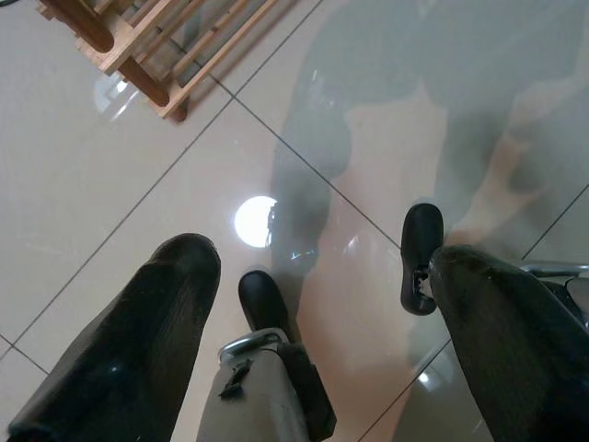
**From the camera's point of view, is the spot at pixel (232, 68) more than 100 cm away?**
No.

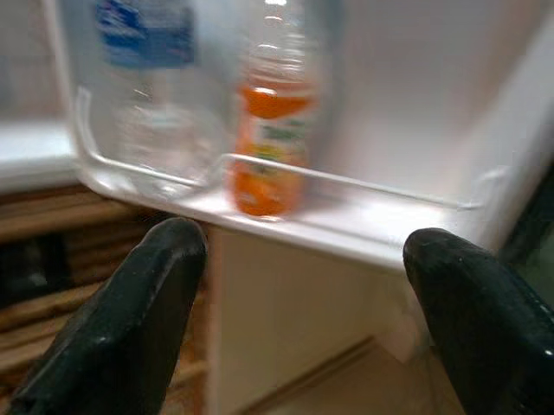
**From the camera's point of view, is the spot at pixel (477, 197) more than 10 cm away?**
Yes.

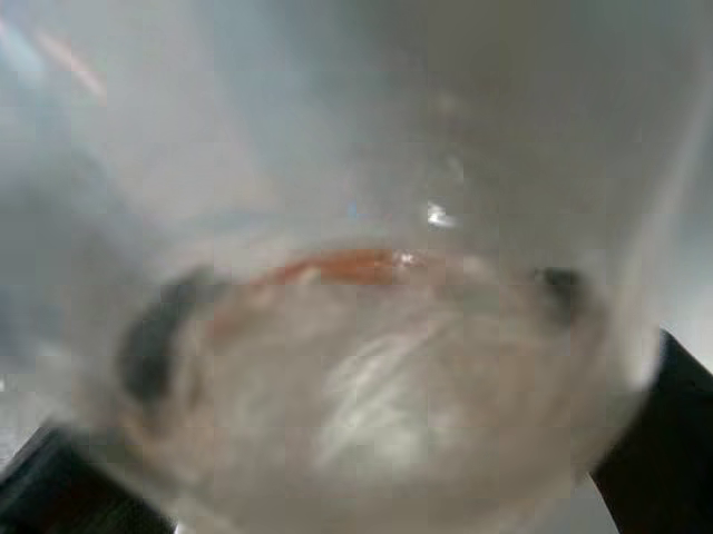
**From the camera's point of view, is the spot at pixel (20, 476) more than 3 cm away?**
Yes.

